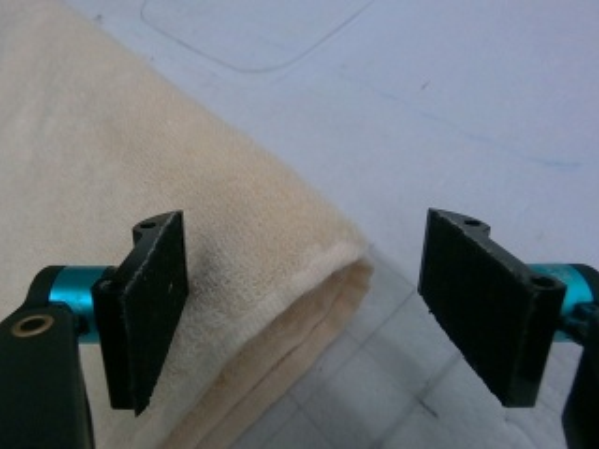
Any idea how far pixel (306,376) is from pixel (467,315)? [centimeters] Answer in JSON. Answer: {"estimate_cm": 4.8}
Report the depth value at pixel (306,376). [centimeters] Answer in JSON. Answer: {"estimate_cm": 11.2}
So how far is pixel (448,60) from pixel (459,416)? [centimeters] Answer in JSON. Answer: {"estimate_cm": 13.6}
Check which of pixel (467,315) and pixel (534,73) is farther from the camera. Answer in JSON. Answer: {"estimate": "pixel (534,73)"}
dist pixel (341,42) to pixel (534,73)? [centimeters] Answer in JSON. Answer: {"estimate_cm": 8.1}
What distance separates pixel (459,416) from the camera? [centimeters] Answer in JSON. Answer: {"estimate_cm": 10.4}
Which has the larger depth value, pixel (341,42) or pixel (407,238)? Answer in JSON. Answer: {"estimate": "pixel (341,42)"}
